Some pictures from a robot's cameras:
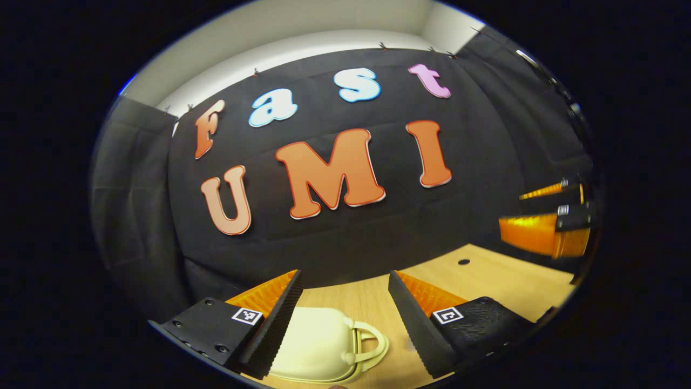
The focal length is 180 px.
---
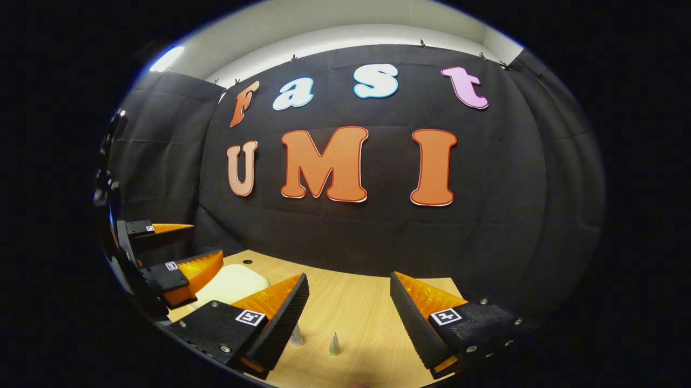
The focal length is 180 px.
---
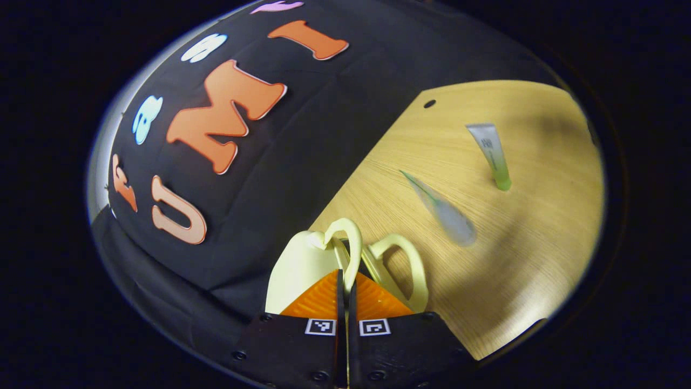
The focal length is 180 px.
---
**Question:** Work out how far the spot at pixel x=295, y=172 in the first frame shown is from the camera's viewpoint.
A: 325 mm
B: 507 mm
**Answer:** B

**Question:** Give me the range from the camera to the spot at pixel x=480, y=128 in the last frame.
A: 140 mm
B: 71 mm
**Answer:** B

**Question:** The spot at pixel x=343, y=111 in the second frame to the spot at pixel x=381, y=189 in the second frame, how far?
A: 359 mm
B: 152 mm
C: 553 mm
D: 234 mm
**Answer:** A

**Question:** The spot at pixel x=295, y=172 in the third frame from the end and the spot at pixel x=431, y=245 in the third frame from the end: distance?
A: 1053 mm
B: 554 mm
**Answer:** B

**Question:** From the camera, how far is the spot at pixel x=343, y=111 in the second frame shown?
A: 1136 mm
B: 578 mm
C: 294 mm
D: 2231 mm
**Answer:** B

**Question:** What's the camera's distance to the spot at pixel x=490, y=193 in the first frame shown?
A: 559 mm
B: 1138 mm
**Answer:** A

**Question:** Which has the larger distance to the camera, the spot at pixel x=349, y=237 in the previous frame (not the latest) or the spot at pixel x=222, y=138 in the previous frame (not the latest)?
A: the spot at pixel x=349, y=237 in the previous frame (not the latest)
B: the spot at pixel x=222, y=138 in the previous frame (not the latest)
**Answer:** B

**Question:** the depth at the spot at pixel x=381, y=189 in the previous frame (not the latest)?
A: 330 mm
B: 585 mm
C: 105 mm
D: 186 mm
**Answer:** B

